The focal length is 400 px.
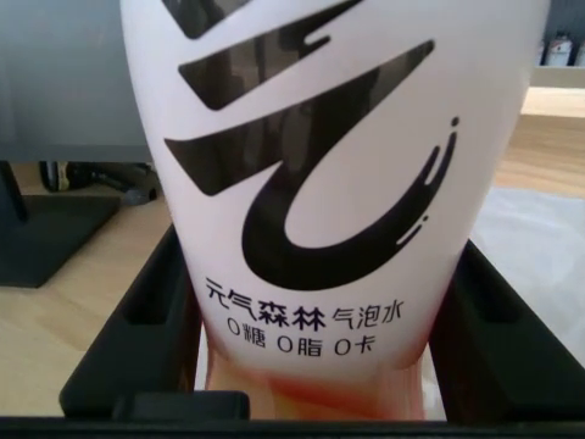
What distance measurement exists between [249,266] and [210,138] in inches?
0.93

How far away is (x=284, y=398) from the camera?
0.296 feet

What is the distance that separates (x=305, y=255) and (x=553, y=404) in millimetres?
46

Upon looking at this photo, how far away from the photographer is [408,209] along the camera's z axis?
0.064 metres

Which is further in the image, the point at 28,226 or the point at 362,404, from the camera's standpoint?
the point at 28,226

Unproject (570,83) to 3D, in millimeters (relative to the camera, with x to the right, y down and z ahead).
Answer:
(186, -91, 275)

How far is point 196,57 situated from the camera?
0.053 metres

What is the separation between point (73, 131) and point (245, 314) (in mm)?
379

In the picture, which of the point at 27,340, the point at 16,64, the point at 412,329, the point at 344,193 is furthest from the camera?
the point at 16,64

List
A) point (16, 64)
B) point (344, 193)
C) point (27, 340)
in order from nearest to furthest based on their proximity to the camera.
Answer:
point (344, 193), point (27, 340), point (16, 64)

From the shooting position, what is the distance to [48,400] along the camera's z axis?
27.1cm

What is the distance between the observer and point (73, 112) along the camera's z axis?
1.241 feet

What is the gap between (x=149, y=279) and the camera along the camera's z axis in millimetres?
90

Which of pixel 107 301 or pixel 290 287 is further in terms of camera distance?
pixel 107 301

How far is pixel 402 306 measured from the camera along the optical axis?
0.254 ft

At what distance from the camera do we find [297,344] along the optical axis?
0.079 metres

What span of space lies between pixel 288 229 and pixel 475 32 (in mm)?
37

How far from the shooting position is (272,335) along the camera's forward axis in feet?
0.260

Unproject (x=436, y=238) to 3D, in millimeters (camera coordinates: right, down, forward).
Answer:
(25, 3, 70)

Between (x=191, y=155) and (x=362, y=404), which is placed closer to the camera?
(x=191, y=155)

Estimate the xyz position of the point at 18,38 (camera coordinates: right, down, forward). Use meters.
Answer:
(-0.255, -0.169, 0.368)

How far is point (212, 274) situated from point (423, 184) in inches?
1.62

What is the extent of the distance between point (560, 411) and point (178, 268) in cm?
7.7
